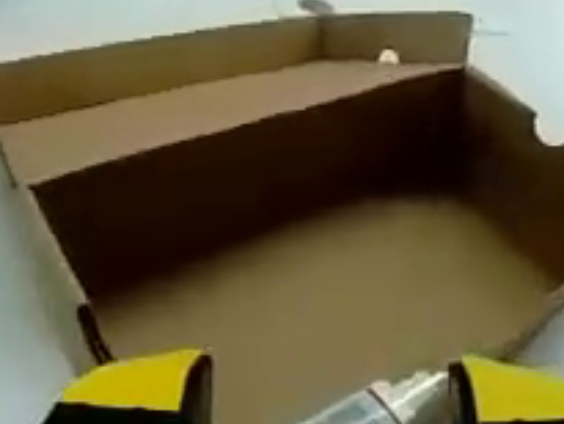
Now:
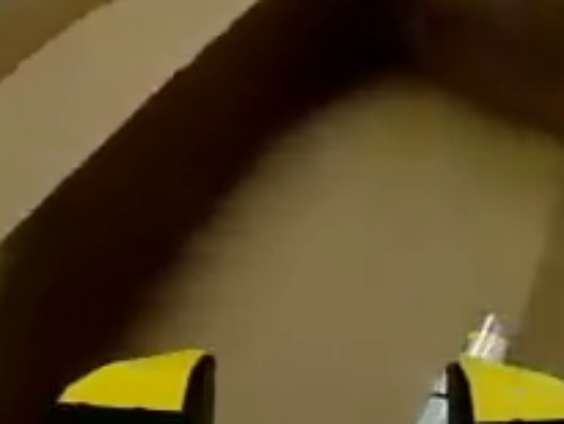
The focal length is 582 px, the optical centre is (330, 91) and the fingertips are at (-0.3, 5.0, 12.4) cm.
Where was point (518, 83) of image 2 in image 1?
[539, 229]
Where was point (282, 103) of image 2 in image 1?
[353, 183]
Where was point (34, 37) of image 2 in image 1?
[184, 78]
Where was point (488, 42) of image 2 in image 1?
[522, 187]
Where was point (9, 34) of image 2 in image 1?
[163, 71]
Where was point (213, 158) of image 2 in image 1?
[285, 194]
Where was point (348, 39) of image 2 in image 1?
[423, 158]
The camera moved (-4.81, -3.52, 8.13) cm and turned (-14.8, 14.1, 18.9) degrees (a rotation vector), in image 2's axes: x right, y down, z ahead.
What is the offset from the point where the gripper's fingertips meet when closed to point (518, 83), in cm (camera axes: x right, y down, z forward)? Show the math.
In image 1: (539, 229)
Lens distortion: too large to triangulate
Depth: about 30.1 cm
Right of the camera: about 10.1 cm
Down from the camera: about -0.4 cm
Offset = (right, down, depth) - fingertips = (10.1, -0.4, 30.1) - (-0.3, 5.0, 12.4) = (10.4, -5.4, 17.7) cm
Between the fingers? no
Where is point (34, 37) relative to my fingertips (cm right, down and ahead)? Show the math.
In image 1: (184, 78)
Lens distortion: too large to triangulate
Depth: about 28.7 cm
Right of the camera: about -16.2 cm
Down from the camera: about -3.0 cm
Offset = (right, down, depth) - fingertips = (-16.2, -3.0, 28.7) - (-0.3, 5.0, 12.4) = (-15.9, -8.0, 16.3) cm
Between the fingers? no
